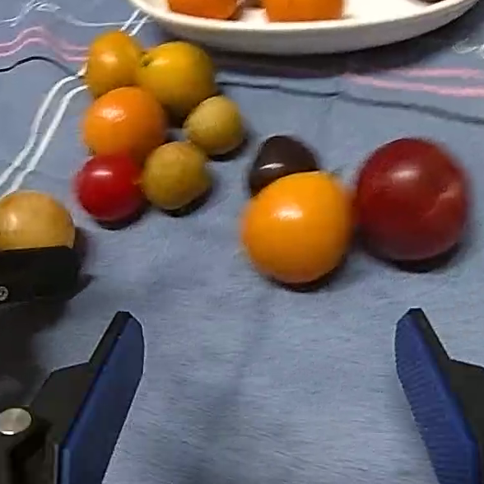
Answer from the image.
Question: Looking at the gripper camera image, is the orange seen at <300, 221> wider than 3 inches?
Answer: no

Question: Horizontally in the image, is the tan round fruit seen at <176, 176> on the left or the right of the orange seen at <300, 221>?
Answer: left

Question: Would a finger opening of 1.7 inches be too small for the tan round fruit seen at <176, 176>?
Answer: no

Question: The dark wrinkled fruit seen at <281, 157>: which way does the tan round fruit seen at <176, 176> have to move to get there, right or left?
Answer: right

